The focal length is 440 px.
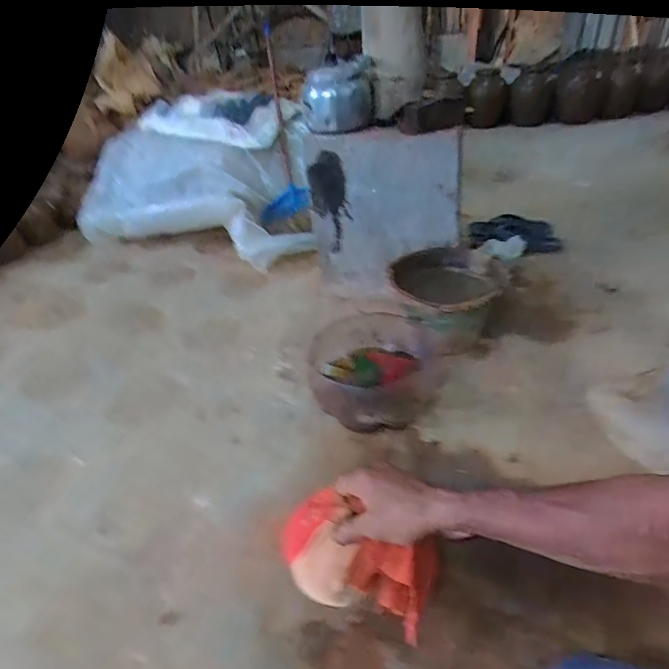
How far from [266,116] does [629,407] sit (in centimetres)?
138.5

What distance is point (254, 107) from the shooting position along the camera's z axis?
59.63 inches

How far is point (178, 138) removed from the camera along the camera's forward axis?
1.589 m

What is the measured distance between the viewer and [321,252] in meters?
1.157

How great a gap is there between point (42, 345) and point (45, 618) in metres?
0.731

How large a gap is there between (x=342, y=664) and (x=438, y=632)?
0.391 feet

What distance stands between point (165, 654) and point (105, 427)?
463 millimetres

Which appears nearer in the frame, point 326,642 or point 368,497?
point 368,497

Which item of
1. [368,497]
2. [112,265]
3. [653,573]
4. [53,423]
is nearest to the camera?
[653,573]

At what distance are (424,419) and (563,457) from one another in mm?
228

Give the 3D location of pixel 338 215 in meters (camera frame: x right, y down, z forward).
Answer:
(0.010, -0.288, 1.078)

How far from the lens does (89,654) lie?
556mm

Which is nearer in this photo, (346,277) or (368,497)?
(368,497)

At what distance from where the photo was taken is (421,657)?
0.517 metres

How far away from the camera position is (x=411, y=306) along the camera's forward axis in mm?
884

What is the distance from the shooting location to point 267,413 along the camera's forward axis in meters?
0.870

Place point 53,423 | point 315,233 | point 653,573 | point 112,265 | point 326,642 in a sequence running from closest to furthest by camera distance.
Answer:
point 653,573 → point 326,642 → point 53,423 → point 315,233 → point 112,265

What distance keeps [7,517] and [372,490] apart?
672 mm

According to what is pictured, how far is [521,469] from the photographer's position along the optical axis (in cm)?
71.3

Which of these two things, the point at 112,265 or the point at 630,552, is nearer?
the point at 630,552

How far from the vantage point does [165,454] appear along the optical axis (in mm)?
825

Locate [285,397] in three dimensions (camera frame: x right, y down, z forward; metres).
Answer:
(-0.103, 0.132, 0.929)

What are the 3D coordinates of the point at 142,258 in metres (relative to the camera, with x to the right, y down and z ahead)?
(-0.661, -0.263, 1.531)
